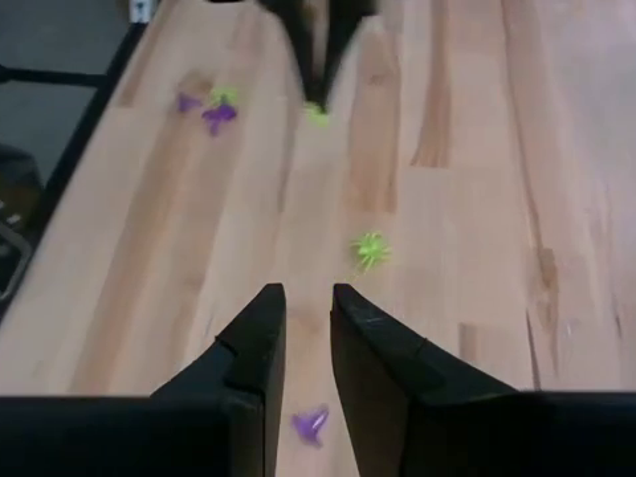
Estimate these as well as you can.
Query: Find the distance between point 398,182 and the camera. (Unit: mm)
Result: About 350 mm.
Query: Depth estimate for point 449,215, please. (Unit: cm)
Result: About 33.5 cm.
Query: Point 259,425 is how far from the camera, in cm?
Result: About 5.1 cm.
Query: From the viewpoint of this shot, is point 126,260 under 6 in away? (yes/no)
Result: No.
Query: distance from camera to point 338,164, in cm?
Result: About 35.8 cm.
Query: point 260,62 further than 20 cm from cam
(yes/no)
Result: Yes.
